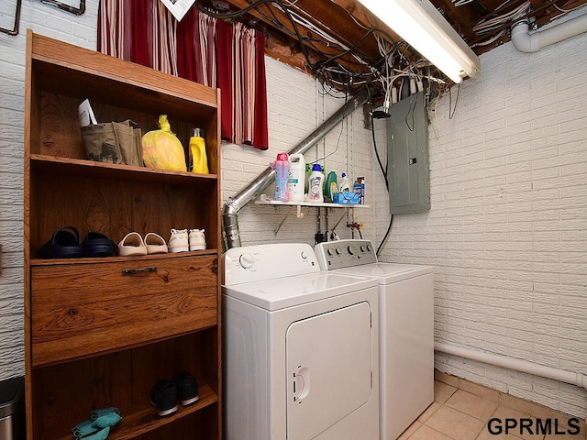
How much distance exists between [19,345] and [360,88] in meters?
2.89

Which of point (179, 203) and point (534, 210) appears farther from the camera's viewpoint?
point (534, 210)

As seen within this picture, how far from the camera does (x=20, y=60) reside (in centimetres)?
124

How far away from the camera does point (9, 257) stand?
3.96 feet

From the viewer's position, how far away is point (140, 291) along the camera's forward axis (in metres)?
1.12

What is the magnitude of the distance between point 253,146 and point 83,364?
152 centimetres

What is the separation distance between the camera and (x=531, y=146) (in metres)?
1.91

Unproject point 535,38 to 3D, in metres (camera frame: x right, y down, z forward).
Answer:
(1.58, -1.19, 1.83)

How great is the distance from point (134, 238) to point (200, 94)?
0.74 metres

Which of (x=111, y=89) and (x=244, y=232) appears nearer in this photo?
(x=111, y=89)

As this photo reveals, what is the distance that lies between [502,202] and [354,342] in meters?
1.54

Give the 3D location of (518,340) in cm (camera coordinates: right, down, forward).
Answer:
(157, 84, 194)

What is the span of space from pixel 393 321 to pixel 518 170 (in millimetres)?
1402

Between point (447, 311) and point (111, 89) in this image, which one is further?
point (447, 311)

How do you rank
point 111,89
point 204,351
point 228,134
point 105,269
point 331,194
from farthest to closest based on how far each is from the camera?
point 331,194 → point 228,134 → point 204,351 → point 111,89 → point 105,269

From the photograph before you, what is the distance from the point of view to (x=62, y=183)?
1.28 m

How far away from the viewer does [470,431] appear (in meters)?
1.73

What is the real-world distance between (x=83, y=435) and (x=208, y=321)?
613 mm

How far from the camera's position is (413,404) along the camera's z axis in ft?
5.90

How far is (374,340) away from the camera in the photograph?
154 cm

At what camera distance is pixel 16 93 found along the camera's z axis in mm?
1229

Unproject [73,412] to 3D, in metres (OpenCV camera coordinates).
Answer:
(-0.99, 0.87, 1.26)

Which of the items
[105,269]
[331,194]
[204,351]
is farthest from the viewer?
[331,194]
